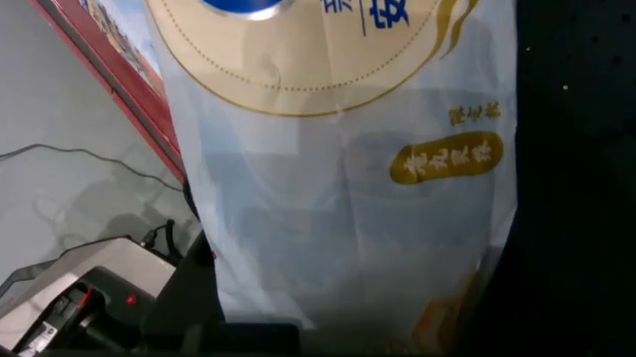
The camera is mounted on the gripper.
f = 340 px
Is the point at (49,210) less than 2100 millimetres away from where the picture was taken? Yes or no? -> yes
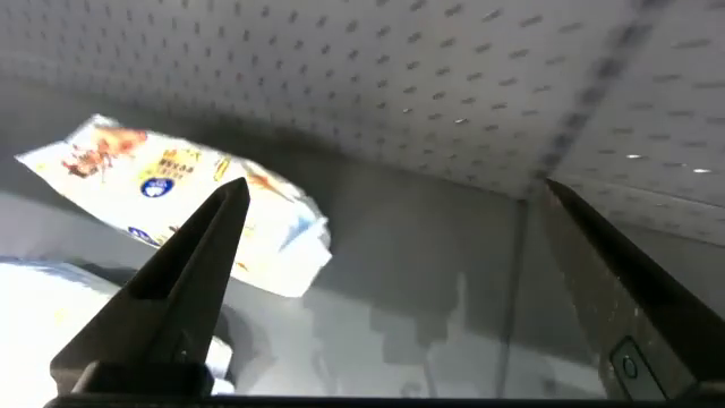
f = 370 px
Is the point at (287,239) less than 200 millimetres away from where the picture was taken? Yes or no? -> no
